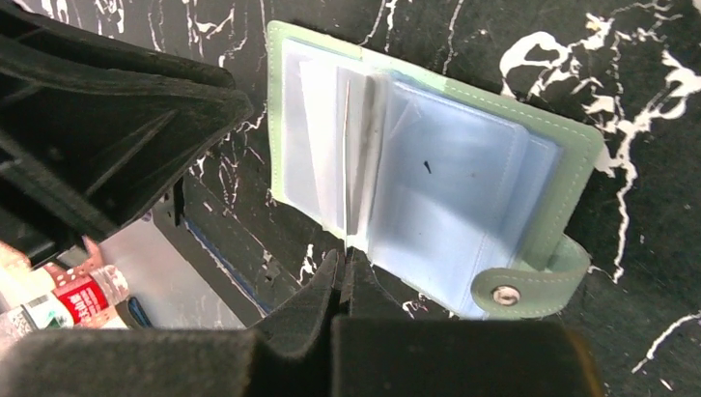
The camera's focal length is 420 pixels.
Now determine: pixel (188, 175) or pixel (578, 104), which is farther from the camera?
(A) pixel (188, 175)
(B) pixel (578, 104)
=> (A) pixel (188, 175)
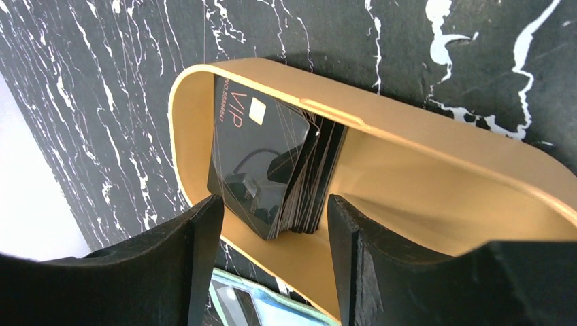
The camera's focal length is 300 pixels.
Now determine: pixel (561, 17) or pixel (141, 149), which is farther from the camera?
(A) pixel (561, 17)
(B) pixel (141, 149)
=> (B) pixel (141, 149)
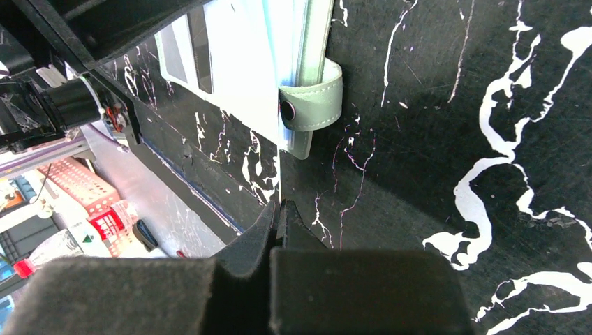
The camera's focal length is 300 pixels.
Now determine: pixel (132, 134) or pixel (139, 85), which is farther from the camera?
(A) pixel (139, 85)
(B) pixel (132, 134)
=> (B) pixel (132, 134)
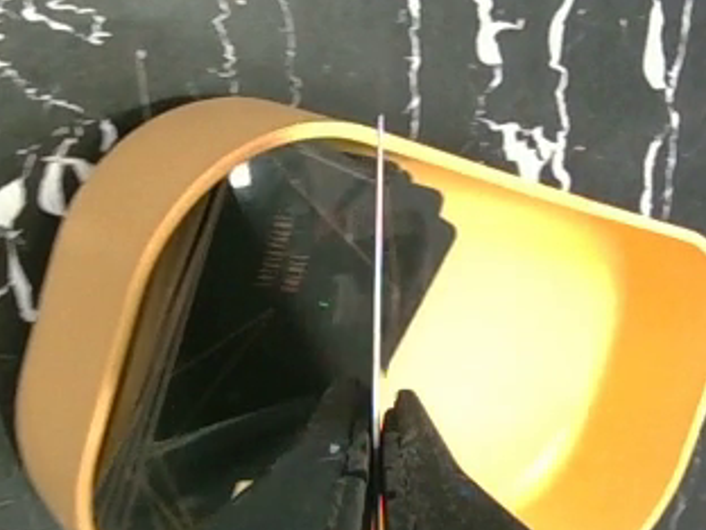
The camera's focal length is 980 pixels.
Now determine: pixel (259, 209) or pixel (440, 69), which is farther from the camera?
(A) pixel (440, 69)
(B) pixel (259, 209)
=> (A) pixel (440, 69)
